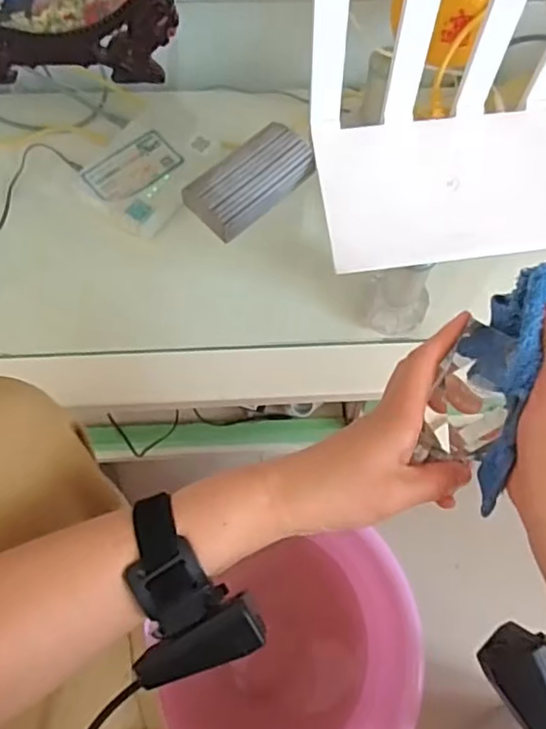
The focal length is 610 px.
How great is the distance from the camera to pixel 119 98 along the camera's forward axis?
2.305 feet

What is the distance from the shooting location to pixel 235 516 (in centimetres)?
33.6

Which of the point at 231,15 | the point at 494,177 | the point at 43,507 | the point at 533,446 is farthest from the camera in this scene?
the point at 231,15

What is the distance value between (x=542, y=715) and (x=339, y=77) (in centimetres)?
44.7

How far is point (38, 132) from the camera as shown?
704 millimetres

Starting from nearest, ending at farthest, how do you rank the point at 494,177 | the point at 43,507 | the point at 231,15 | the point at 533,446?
the point at 533,446, the point at 43,507, the point at 494,177, the point at 231,15

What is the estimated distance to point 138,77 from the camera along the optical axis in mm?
575

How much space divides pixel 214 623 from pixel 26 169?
0.550 m

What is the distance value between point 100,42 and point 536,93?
396 millimetres

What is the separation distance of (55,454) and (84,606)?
0.325 ft

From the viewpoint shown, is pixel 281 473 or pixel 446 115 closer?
pixel 281 473

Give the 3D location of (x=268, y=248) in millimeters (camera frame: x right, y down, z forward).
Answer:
(-4, -127, 667)

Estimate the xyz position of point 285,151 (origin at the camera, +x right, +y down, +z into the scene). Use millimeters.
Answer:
(11, -182, 512)

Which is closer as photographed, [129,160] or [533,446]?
[533,446]

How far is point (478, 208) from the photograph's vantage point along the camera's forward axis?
1.687 feet

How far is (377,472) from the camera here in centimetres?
34.3

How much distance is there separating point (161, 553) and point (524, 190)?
412 millimetres

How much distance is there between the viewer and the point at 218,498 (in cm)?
34.1

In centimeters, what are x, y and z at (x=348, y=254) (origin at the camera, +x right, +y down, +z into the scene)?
(6.4, -9.2, 50.4)

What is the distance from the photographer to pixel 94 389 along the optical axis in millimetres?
687

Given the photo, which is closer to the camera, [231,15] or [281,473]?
[281,473]

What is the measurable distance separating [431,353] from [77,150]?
50.4 centimetres

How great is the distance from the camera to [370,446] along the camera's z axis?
1.140 ft
